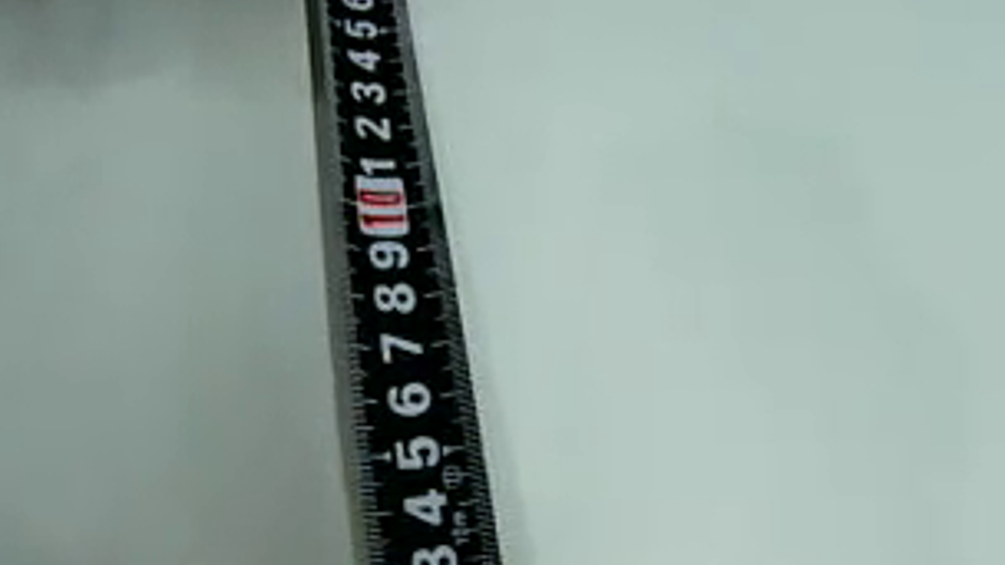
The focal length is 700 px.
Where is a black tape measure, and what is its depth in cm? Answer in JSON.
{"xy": [424, 500], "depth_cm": 11.2}
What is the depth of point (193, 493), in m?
0.13
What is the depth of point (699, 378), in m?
0.14
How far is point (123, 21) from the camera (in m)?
0.17
